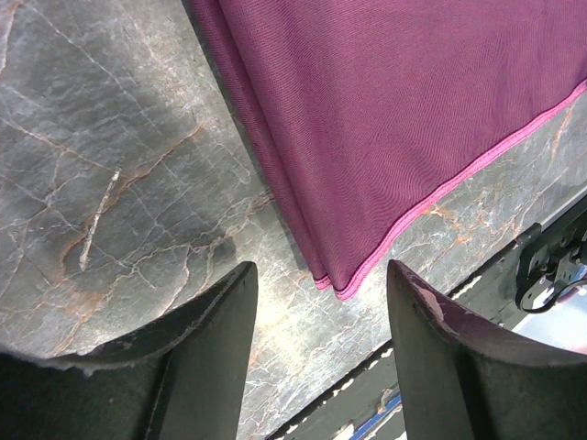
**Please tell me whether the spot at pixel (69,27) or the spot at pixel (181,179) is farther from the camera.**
the spot at pixel (181,179)

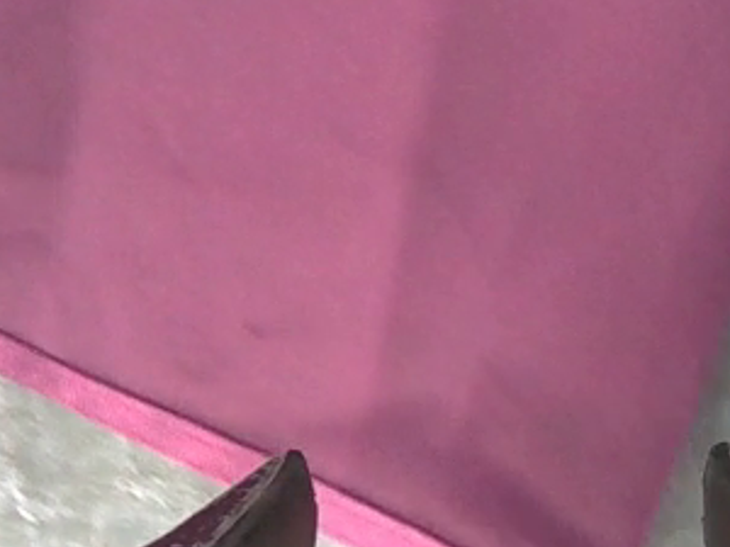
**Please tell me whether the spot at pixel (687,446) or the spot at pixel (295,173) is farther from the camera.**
the spot at pixel (295,173)

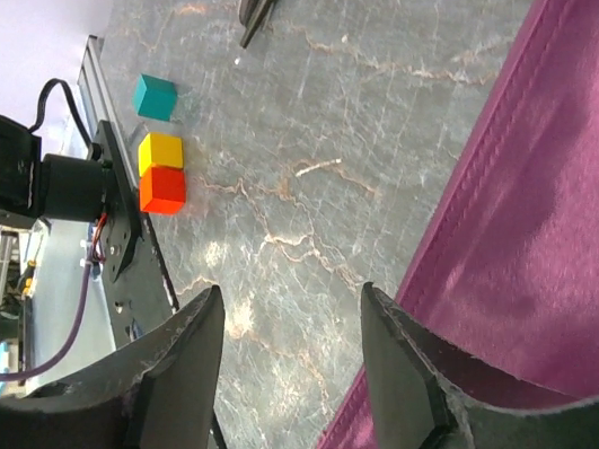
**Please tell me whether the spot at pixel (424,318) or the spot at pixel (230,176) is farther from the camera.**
the spot at pixel (230,176)

